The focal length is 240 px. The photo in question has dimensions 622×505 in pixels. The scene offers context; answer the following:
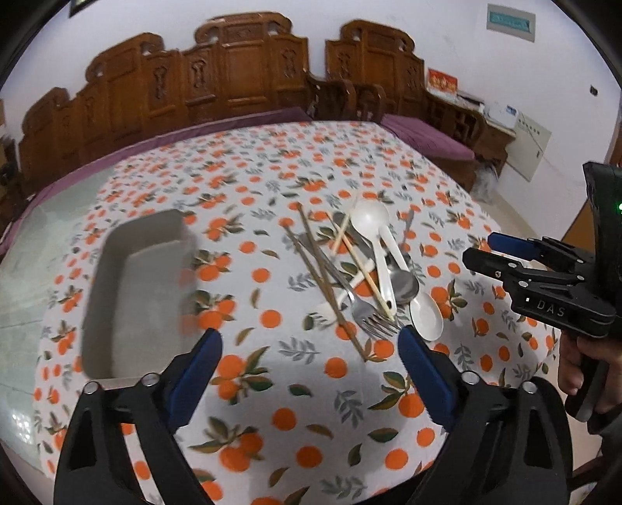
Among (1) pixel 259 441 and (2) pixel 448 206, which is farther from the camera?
(2) pixel 448 206

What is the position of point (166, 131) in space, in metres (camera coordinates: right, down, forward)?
(-0.770, -0.715, 0.964)

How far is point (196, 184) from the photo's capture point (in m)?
0.40

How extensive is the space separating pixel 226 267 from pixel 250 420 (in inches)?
6.86

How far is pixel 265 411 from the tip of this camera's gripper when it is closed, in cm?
11.0

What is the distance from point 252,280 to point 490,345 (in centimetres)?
29.7

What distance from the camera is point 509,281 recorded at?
0.400 ft

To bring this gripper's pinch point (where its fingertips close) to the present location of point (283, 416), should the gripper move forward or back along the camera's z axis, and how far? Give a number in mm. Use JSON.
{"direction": "forward", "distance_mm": 44}

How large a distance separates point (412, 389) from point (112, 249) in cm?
38.8

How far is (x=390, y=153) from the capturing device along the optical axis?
1.723ft

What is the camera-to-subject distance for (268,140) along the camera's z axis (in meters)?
0.54

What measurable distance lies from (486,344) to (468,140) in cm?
129.1

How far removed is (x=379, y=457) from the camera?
0.488ft

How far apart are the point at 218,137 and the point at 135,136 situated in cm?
86.3

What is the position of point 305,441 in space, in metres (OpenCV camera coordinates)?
(-0.004, 0.148, 0.160)

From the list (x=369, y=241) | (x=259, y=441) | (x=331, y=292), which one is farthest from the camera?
(x=369, y=241)

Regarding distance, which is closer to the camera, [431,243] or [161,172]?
[431,243]

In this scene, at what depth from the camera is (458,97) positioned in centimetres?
117.7

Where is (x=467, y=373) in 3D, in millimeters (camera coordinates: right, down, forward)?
(58, 41, 68)

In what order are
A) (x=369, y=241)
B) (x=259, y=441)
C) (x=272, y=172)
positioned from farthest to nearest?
(x=272, y=172) → (x=369, y=241) → (x=259, y=441)

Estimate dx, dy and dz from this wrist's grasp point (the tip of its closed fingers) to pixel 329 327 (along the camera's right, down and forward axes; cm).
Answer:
(1.9, 2.8, 10.2)

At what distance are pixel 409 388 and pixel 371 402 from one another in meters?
0.04

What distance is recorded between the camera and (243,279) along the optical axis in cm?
26.6

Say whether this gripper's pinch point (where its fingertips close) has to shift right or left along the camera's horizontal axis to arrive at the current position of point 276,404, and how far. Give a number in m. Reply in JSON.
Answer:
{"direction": "left", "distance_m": 0.029}

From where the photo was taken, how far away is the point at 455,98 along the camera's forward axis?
1.19m

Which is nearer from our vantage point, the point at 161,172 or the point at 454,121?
the point at 161,172

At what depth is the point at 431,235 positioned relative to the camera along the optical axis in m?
0.33
